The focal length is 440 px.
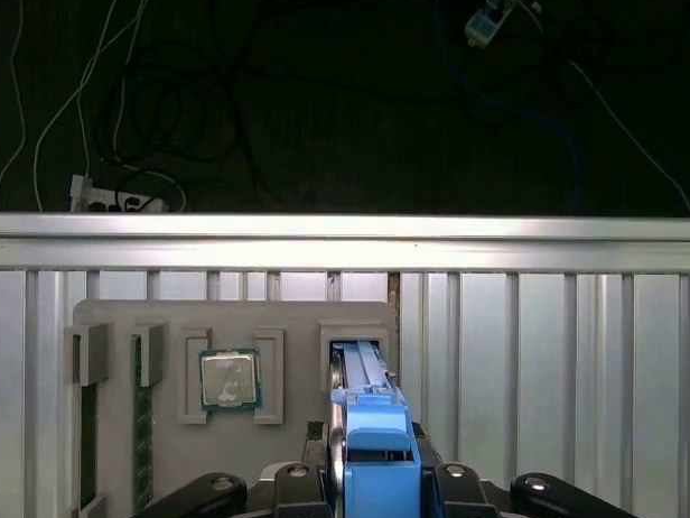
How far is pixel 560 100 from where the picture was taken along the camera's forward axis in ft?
3.810

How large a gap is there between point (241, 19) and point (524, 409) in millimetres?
1167

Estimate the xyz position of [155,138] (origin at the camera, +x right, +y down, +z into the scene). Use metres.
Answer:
(-0.486, -0.308, 1.130)

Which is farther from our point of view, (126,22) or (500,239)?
(126,22)

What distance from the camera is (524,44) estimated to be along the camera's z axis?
115.6 centimetres

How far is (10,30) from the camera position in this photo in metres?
1.133

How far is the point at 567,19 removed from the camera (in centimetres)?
115.8

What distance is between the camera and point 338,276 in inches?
11.65

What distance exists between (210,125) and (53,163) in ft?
1.362

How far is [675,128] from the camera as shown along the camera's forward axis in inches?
46.29

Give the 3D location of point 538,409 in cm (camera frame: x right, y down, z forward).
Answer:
(13.1, 10.2, 29.6)

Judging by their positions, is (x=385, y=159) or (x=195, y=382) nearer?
(x=195, y=382)

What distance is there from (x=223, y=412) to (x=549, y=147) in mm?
1141

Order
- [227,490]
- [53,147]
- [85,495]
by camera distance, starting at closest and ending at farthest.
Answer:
1. [227,490]
2. [85,495]
3. [53,147]

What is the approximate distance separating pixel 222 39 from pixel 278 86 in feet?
0.617

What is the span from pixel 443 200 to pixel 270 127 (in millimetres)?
480

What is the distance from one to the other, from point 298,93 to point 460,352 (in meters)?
0.992

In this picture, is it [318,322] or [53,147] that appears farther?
[53,147]

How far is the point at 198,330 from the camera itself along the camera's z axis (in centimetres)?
27.4

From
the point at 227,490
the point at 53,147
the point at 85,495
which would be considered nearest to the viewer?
the point at 227,490

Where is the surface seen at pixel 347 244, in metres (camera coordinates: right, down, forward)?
(0.002, -0.009, 0.296)

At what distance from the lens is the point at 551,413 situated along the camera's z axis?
29.6cm

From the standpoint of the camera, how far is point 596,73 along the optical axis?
1.164 m
